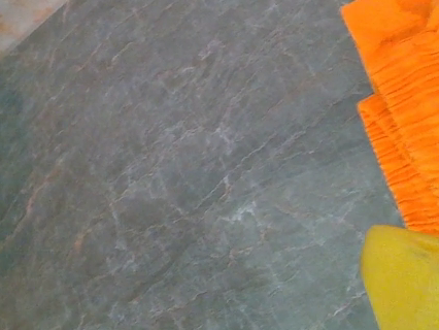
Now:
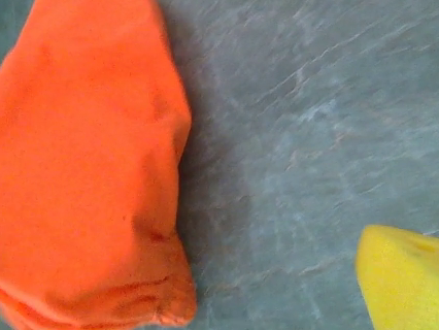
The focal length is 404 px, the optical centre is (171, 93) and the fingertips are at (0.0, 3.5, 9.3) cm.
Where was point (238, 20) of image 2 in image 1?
[175, 136]
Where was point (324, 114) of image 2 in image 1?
[249, 214]
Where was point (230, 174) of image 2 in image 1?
[185, 276]
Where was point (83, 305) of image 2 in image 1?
out of view
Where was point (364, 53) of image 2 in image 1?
[270, 159]
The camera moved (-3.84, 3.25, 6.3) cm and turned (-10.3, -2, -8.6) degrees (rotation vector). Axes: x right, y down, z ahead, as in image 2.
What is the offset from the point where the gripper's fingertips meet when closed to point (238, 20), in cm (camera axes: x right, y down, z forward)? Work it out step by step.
In image 1: (175, 136)
Lens distortion: small
With the camera's turn undone = (175, 136) rotated by (10.3, 2, 8.6) degrees = (188, 65)
Disparity in x = 188 − 238 = -50 px
Pixels from centre = 188 − 171 = 17 px
Depth = (focal length × move right − pixels from centre × move ahead) ÷ disparity = (404 × (-3.84) − 17 × 6.3) ÷ (-50) = (-1551.36 − 107.1) ÷ (-50) = -1658.46 ÷ (-50) = 33.2 cm
Right of the camera = (x − centre x) × depth ÷ focal length = (238 − 171) × 33.2 ÷ 404 = 5.5 cm
Down from the camera = (y − centre y) × depth ÷ focal length = (20 − 93) × 33.2 ÷ 404 = -6.0 cm
From the fingertips = (right, down, depth) − fingertips = (5.5, -6.0, 33.2) − (0.0, 3.5, 9.3) = (5.5, -9.5, 23.9) cm
If I closed now, would that point be between the fingertips? no
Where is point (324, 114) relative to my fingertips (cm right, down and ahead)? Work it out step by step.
In image 1: (249, 214)
Lens distortion: small
With the camera's turn undone = (249, 214) rotated by (10.3, 2, 8.6) degrees = (247, 150)
Disparity in x = 247 − 324 = -77 px
Pixels from centre = 247 − 171 = 76 px
Depth = (focal length × move right − pixels from centre × move ahead) ÷ disparity = (404 × (-3.84) − 76 × 6.3) ÷ (-77) = (-1551.36 − 478.8) ÷ (-77) = -2030.16 ÷ (-77) = 26.4 cm
Right of the camera = (x − centre x) × depth ÷ focal length = (324 − 171) × 26.4 ÷ 404 = 10.0 cm
Down from the camera = (y − centre y) × depth ÷ focal length = (114 − 93) × 26.4 ÷ 404 = 1.4 cm
From the fingertips = (right, down, depth) − fingertips = (10.0, 1.4, 26.4) − (0.0, 3.5, 9.3) = (10.0, -2.1, 17.1) cm
If I closed now, would that point be between the fingertips? no
